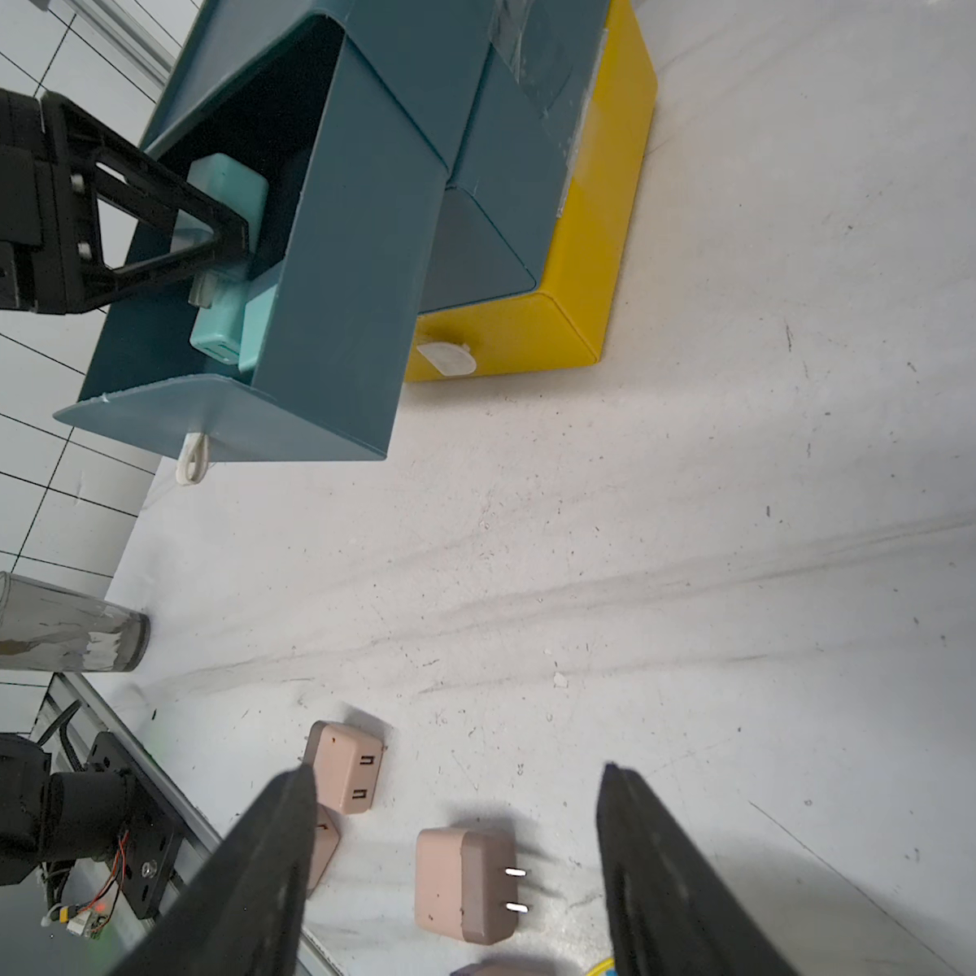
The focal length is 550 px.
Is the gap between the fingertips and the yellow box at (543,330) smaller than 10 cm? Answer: nope
